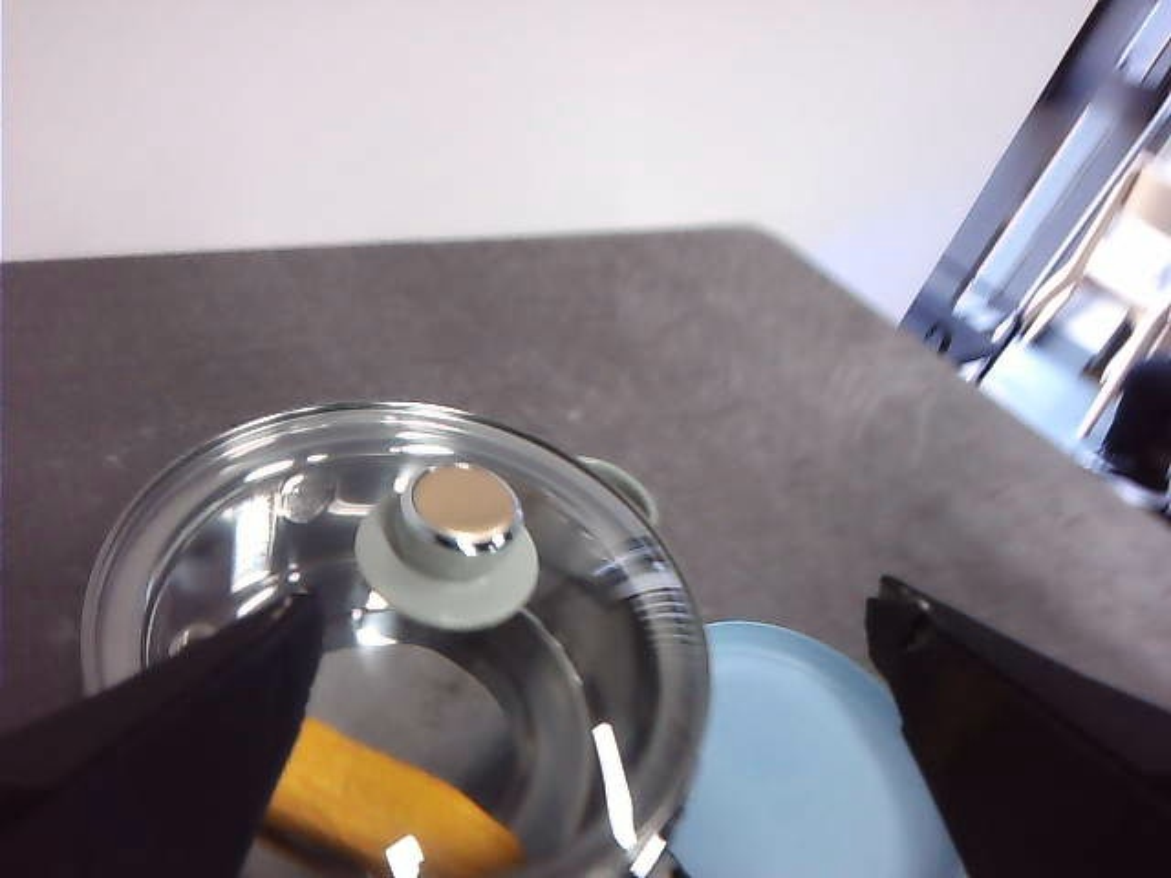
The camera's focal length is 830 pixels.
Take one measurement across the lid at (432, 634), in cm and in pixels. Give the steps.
True size: about 25.2 cm
Edge pixels: (162, 473), (683, 785)
Size in pixels = sqrt((683 - 162)^2 + (785 - 473)^2) = 607 px
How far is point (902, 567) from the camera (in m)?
0.676
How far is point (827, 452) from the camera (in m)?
0.773
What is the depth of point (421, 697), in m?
0.423
